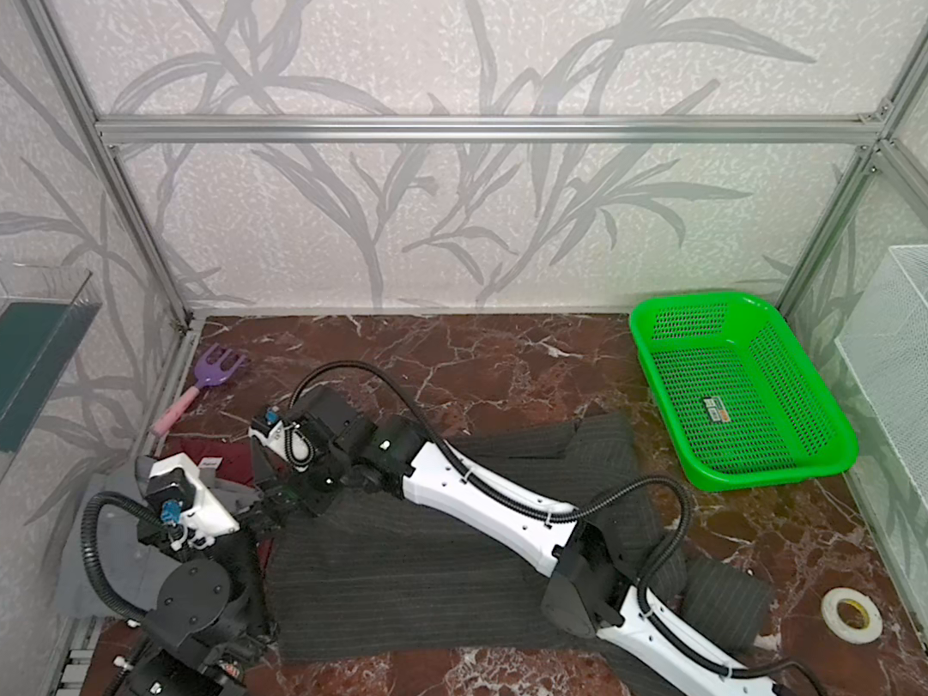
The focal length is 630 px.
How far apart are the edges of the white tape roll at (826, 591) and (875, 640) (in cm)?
8.0
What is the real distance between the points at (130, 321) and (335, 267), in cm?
37.3
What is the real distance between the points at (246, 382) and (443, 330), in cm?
37.6
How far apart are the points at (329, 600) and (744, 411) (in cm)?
75.0
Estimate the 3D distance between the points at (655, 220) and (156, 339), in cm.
96.9
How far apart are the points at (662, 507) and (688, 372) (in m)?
0.288
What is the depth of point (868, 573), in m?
0.915
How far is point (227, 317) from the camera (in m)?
1.254
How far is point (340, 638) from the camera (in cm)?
84.8
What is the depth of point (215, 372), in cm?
113.7
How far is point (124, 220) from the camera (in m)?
1.075
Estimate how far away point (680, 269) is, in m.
1.228
